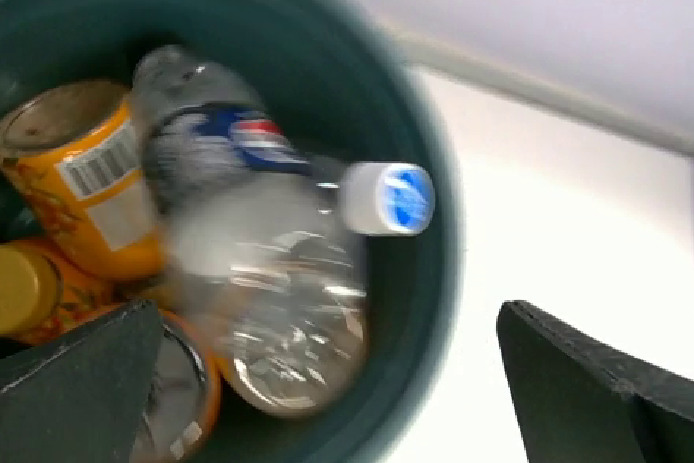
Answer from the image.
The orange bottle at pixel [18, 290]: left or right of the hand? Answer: left
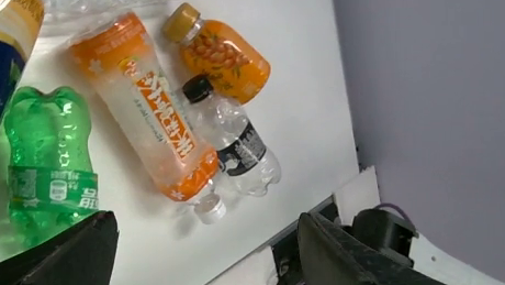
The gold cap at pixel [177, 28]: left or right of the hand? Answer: left
